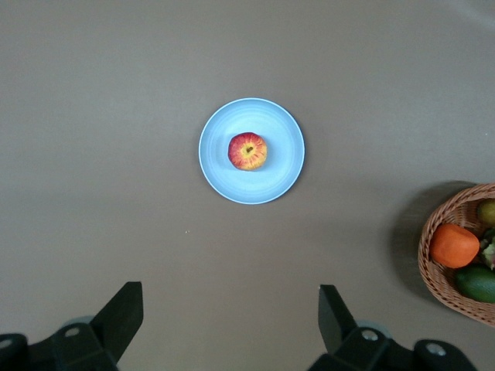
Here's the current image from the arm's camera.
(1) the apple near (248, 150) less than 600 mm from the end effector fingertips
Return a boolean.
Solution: true
